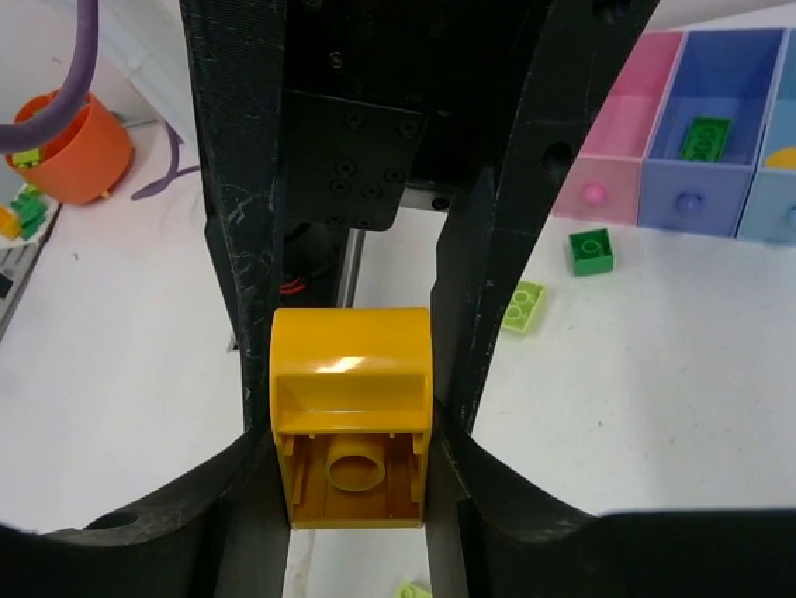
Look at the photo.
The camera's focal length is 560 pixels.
(1) Width of the green brick @ (591,246) please. Answer in mm. Digits only.
Solution: 33
